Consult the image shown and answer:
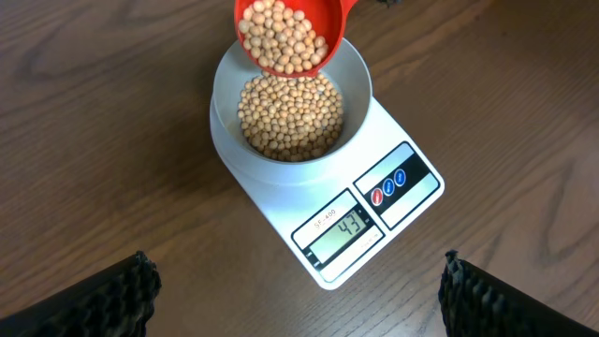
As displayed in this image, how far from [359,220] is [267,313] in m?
0.116

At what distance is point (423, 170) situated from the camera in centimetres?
28.7

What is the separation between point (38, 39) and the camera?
32.4 centimetres

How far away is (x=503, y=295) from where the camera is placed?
0.235 feet

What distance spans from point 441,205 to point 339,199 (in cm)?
10.5

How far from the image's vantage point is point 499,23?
0.351 meters

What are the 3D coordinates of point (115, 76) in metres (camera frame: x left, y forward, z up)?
(0.196, 0.317, 0.098)

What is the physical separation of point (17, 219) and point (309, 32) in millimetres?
312

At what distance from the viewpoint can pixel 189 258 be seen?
0.904ft

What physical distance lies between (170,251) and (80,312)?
227 millimetres

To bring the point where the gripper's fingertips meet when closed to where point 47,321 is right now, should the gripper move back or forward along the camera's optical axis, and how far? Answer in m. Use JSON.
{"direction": "back", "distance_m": 0.038}

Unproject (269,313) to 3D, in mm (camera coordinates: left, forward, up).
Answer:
(29, 267, -127)

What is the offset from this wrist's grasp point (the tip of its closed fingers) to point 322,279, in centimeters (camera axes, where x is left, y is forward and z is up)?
(-1.8, 16.6, -6.1)

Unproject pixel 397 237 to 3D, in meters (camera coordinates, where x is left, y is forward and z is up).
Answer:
(-0.090, 0.287, -0.065)

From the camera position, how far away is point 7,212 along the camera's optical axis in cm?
28.0

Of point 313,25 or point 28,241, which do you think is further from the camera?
point 28,241

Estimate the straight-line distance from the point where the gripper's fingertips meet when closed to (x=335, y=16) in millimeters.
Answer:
142

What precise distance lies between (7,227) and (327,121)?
308 millimetres

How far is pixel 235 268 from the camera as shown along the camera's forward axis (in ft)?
0.903

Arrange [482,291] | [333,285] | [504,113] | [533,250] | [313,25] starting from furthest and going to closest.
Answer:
[504,113] > [533,250] > [333,285] > [313,25] > [482,291]

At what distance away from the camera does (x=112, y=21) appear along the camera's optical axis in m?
0.333

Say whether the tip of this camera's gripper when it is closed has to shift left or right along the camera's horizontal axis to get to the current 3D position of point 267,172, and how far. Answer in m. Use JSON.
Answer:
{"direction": "left", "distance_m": 0.025}

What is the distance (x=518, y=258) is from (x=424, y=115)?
0.165 m

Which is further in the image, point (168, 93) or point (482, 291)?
point (168, 93)

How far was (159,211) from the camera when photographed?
0.935 ft

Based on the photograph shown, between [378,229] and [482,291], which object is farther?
[378,229]

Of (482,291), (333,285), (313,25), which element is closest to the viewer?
(482,291)
